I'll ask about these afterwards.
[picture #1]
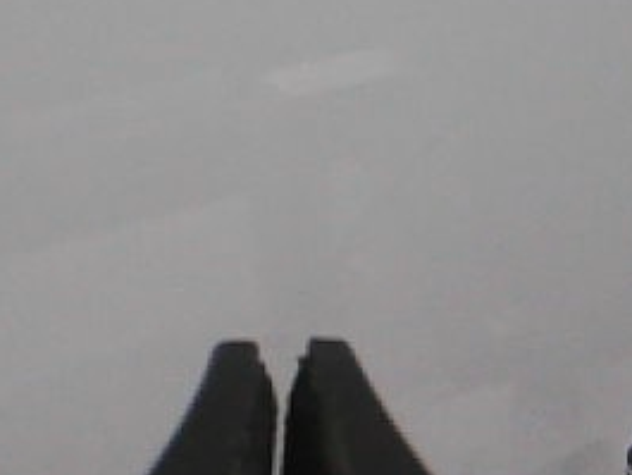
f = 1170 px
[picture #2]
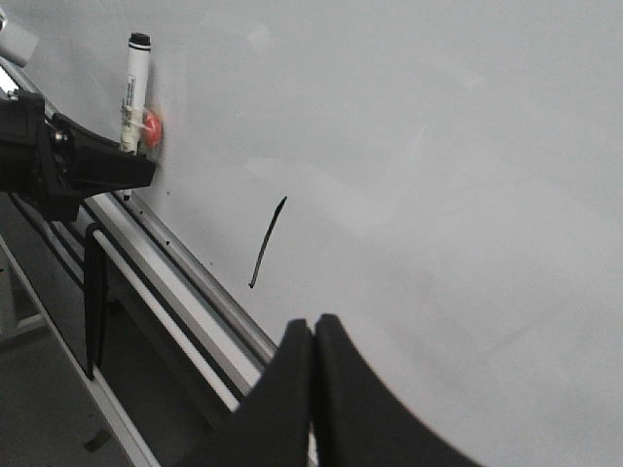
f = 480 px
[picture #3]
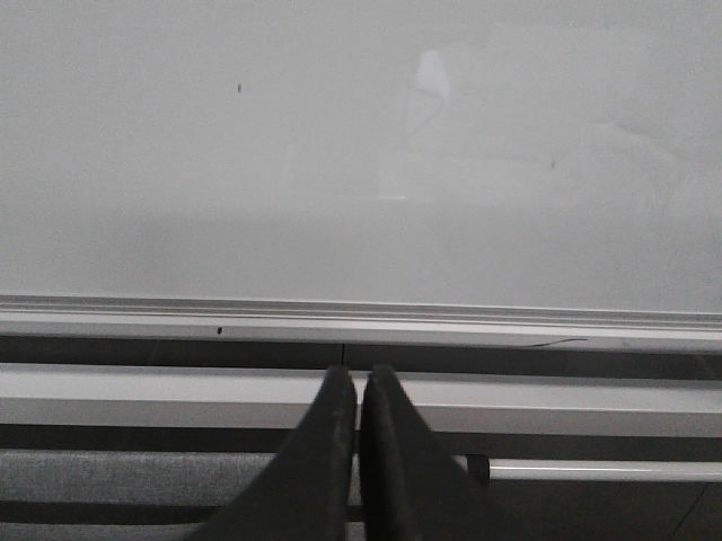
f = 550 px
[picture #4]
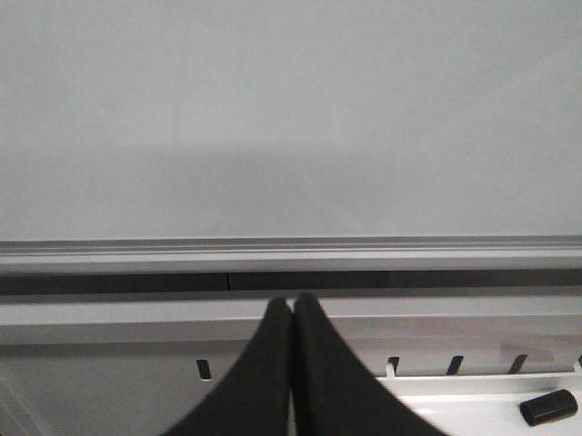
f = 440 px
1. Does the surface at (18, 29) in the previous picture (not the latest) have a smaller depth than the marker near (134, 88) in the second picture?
Yes.
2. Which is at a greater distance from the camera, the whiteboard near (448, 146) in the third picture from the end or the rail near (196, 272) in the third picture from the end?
The rail.
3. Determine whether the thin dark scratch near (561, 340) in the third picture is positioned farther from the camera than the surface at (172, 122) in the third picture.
Yes.
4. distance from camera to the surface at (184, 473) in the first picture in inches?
3.5 in.
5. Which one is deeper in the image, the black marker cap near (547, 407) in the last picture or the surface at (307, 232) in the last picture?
The black marker cap near (547, 407) in the last picture.
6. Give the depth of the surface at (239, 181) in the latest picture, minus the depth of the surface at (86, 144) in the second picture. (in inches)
-5.1 in.
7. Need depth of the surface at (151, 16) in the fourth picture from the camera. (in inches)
6.4 in.
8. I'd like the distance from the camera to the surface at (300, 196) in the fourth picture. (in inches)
8.6 in.
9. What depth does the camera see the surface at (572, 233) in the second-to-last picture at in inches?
7.9 in.
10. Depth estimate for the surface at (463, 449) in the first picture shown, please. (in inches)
9.5 in.
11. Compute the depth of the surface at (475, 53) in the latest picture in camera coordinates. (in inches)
7.5 in.
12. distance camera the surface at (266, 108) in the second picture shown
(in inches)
11.6 in.
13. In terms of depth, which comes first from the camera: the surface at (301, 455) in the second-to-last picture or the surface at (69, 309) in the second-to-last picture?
The surface at (301, 455) in the second-to-last picture.
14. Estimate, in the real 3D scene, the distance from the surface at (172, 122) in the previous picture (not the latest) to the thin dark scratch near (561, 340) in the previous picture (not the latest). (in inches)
6.7 in.
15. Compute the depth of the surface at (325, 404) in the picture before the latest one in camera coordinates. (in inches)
3.7 in.
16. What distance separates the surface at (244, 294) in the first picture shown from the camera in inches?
8.5 in.
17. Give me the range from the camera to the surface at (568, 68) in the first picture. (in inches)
9.3 in.
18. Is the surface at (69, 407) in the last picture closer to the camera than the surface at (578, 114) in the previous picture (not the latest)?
No.
